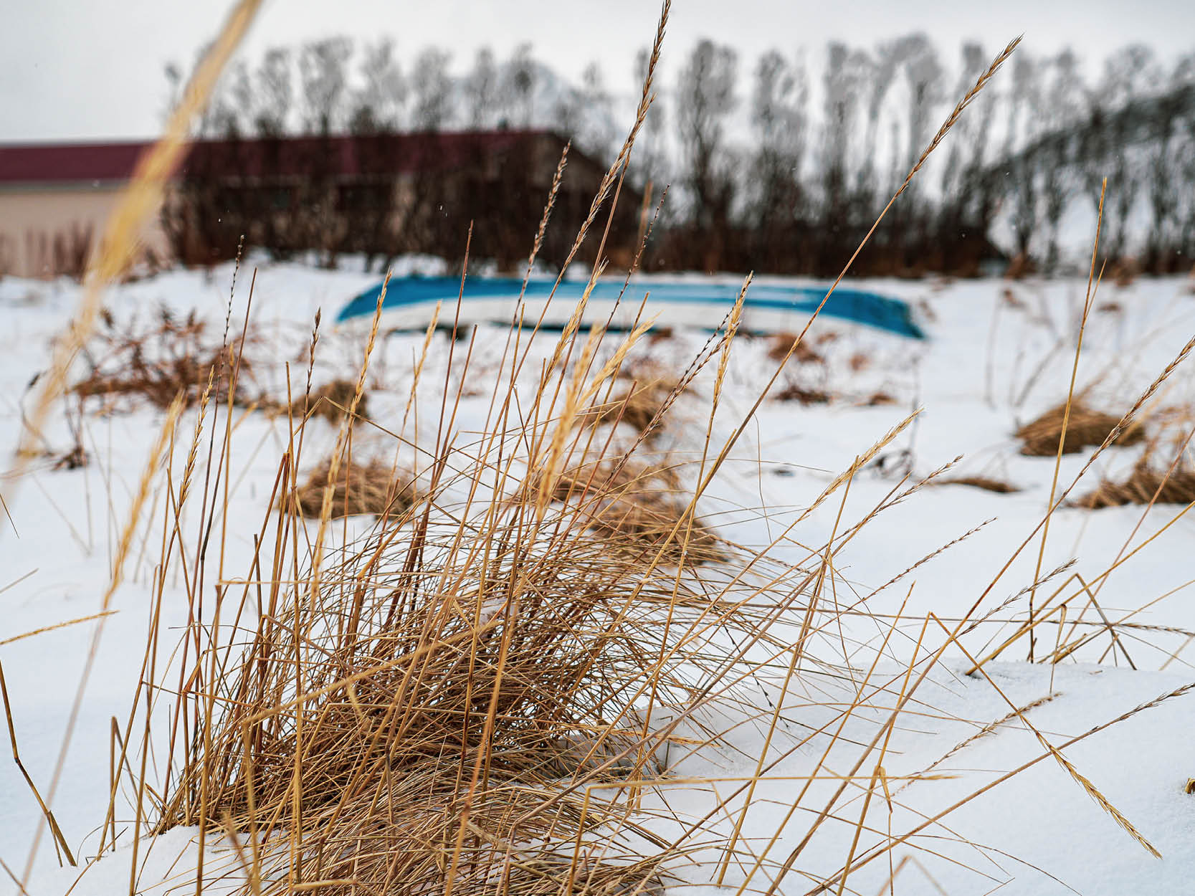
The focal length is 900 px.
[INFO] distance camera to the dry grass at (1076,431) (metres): 4.67
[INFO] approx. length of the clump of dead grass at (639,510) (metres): 0.52
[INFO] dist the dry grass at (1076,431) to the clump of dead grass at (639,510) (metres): 3.10
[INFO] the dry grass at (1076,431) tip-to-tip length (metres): 0.66
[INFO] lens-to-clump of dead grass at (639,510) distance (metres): 2.68
